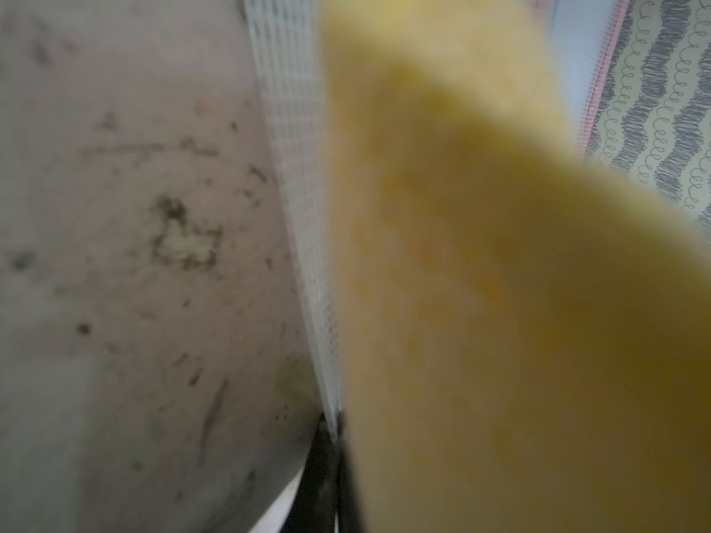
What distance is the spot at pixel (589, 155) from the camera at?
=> Somewhere near 512 millimetres.
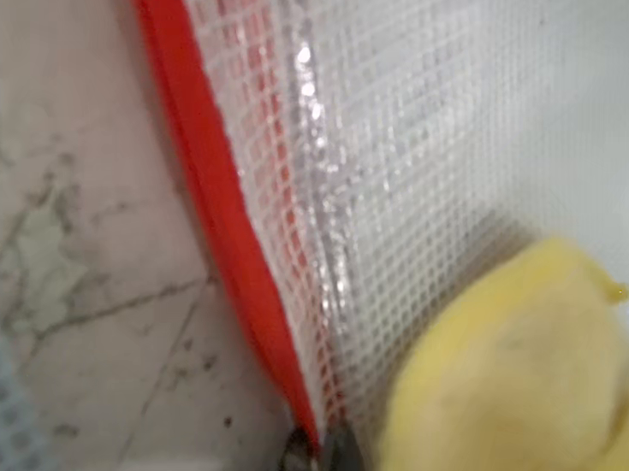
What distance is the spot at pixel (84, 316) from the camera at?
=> Somewhere near 66 millimetres.
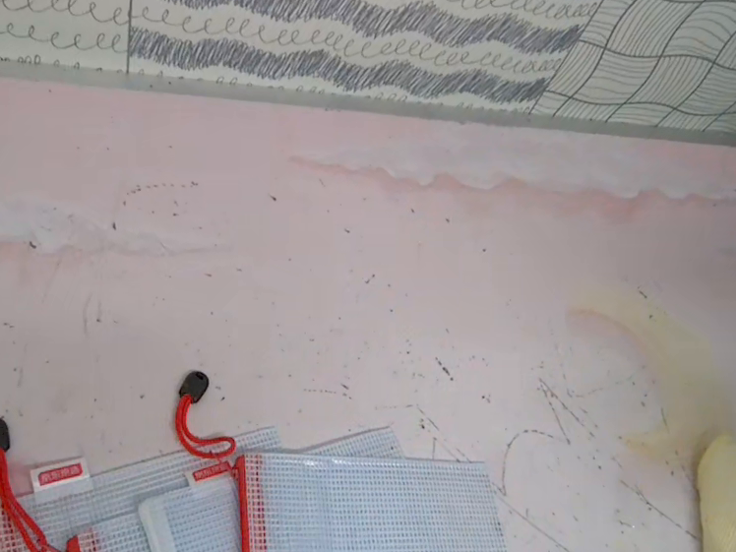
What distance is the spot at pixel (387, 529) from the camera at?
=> Somewhere near 397 millimetres.
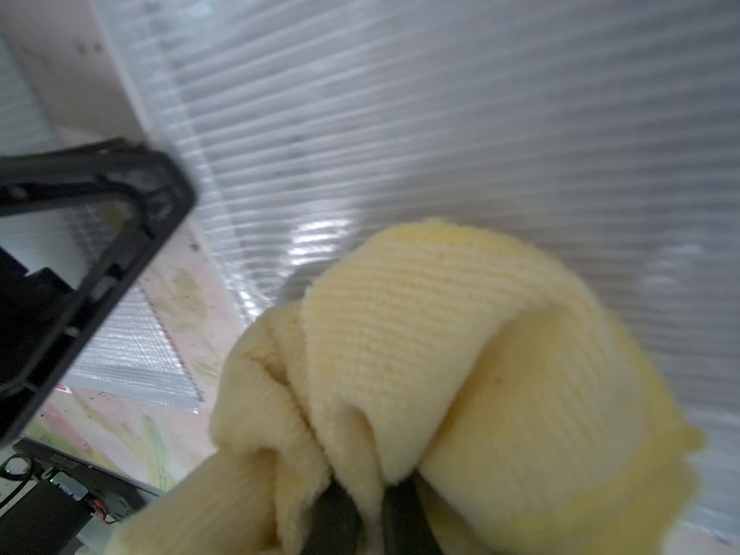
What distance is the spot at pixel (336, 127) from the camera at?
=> Somewhere near 70 millimetres.
